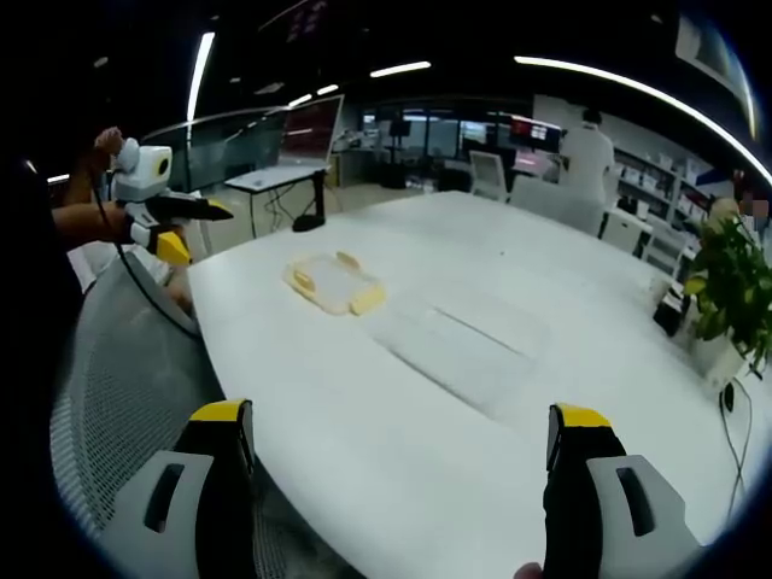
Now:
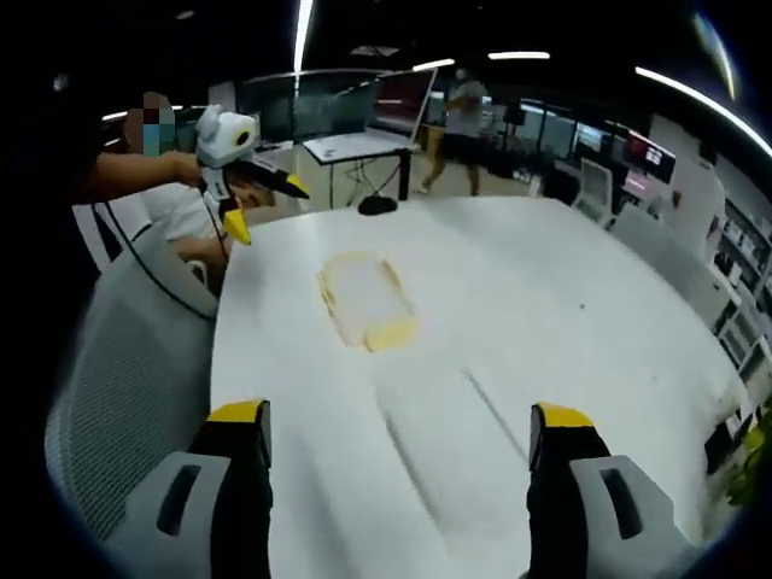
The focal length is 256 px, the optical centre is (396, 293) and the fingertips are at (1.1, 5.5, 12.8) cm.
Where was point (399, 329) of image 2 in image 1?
[374, 296]
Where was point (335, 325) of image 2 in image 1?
[316, 305]
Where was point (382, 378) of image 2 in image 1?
[374, 328]
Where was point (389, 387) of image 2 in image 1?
[381, 332]
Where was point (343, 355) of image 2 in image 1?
[332, 322]
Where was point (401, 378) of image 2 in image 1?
[390, 325]
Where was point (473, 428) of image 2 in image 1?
[463, 342]
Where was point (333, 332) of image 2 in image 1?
[316, 310]
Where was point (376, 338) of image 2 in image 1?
[359, 305]
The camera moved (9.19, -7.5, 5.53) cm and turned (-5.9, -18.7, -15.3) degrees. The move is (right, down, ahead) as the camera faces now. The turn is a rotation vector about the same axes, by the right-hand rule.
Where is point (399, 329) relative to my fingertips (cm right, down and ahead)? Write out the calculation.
Match in image 1: (374, 296)
Lens distortion: small
With the camera's turn undone = (374, 296) rotated by (5.9, 18.7, 15.3) degrees = (462, 275)
Shift in x = 462 - 399 = 63 px
Pixels from centre = 462 - 396 = 66 px
Depth = (focal length * move right - pixels from centre * move ahead) / shift = (256 * 9.19 - 66 * 5.53) / 63 = (2352.64 - 364.98) / 63 = 1987.66 / 63 = 31.6 cm
Right of the camera = (x - centre x) * depth / focal length = (399 - 396) * 31.6 / 256 = 0.4 cm
Down from the camera = (y - centre y) * depth / focal length = (329 - 293) * 31.6 / 256 = 4.4 cm
From the fingertips = (right, down, depth) - fingertips = (0.4, 4.4, 31.6) - (1.1, 5.5, 12.8) = (-0.7, -1.1, 18.8) cm
Between the fingers? no
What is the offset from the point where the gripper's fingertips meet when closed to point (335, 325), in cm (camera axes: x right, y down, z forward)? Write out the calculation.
Match in image 1: (316, 305)
Lens distortion: small
With the camera's turn undone = (316, 305) rotated by (5.9, 18.7, 15.3) degrees = (404, 269)
Shift in x = 404 - 335 = 69 px
Pixels from centre = 404 - 396 = 8 px
Depth = (focal length * move right - pixels from centre * move ahead) / shift = (256 * 9.19 - 8 * 5.53) / 69 = (2352.64 - 44.24) / 69 = 2308.4 / 69 = 33.5 cm
Right of the camera = (x - centre x) * depth / focal length = (335 - 396) * 33.5 / 256 = -8.0 cm
Down from the camera = (y - centre y) * depth / focal length = (325 - 293) * 33.5 / 256 = 4.2 cm
From the fingertips = (right, down, depth) - fingertips = (-8.0, 4.2, 33.5) - (1.1, 5.5, 12.8) = (-9.1, -1.3, 20.7) cm
Between the fingers? no
